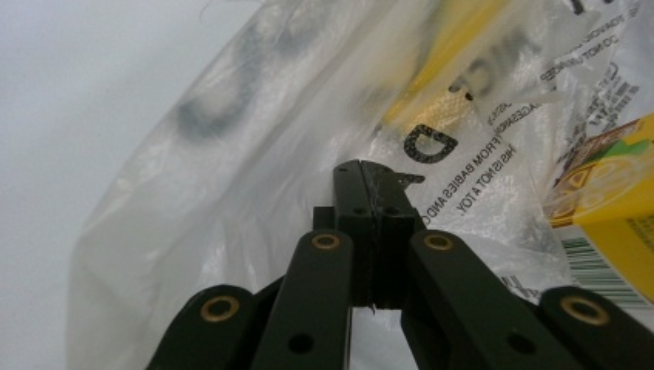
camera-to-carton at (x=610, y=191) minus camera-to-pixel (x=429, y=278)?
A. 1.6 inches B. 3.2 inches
A
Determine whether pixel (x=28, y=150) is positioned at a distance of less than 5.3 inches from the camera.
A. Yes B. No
A
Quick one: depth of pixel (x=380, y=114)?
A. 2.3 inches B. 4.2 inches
B
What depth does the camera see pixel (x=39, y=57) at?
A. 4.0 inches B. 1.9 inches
A
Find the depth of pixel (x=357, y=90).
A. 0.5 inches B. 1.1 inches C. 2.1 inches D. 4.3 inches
D
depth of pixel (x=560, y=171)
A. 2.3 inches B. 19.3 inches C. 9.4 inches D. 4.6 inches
D
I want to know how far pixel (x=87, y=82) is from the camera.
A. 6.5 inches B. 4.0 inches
B
